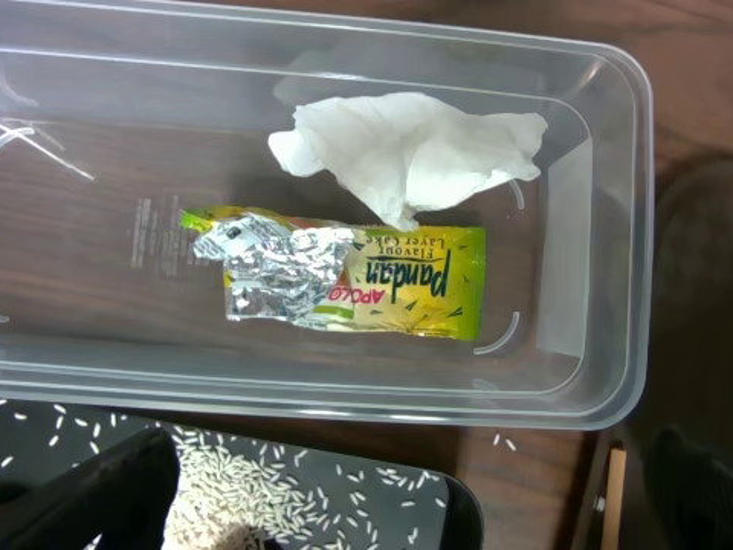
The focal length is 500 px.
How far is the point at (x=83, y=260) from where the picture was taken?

Somewhere near 26.9cm.

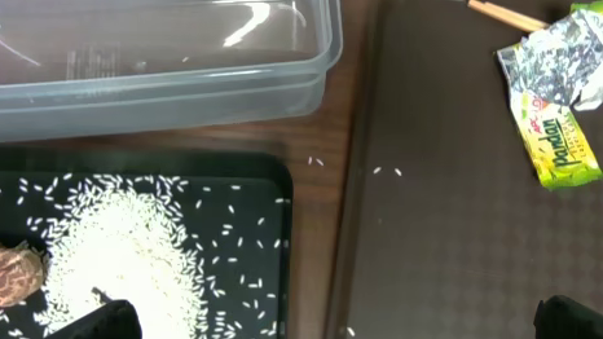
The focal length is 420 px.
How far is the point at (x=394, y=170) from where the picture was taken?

Somewhere near 33.2cm.

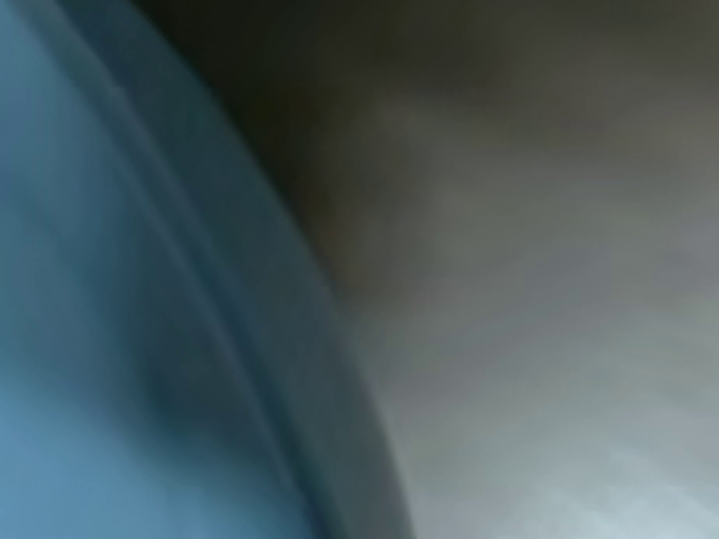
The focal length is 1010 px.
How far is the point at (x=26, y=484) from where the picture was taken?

Somewhere near 12.2cm.

